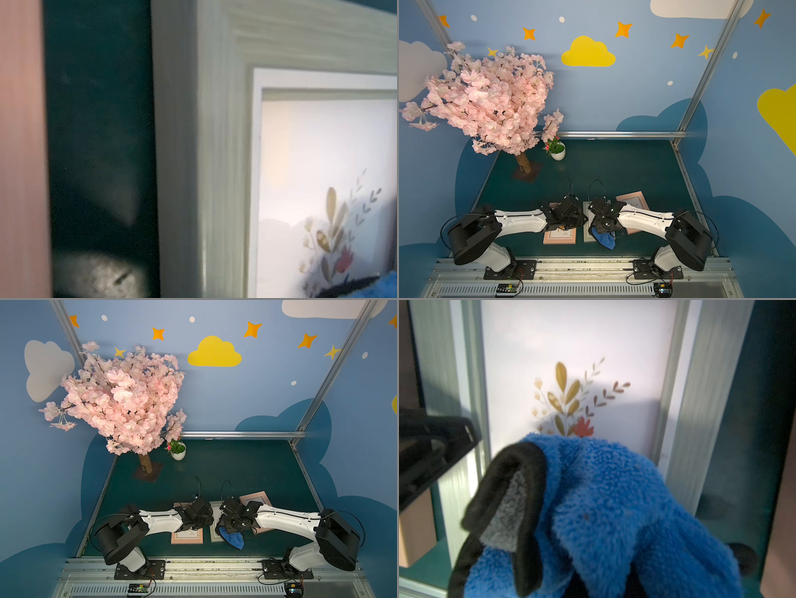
Q1. What is the Euclidean distance between the surface at (92, 171) and the surface at (336, 152)?
A1. 8.4 cm

Q2. quick q: the surface at (236, 129) under 3.7 cm from the cam? Return a boolean.
A2. false

Q3. Does the gap between the lens and the surface at (73, 248) exceed 20 cm? Return a boolean.
A3. false

Q4. Could you estimate how far the surface at (269, 171) is from the camera?
A4. 9.9 cm

Q5. camera to the surface at (396, 209) distance pls
A5. 14.7 cm

Q6. What is the true 3D distance from the surface at (269, 171) to the surface at (236, 129)?
A6. 3.0 cm

Q7. From the camera, how far is the surface at (92, 171)?
A7. 7.6 cm

Q8. I'd like to know the distance between the surface at (73, 248) and the surface at (396, 209).
A8. 13.9 cm

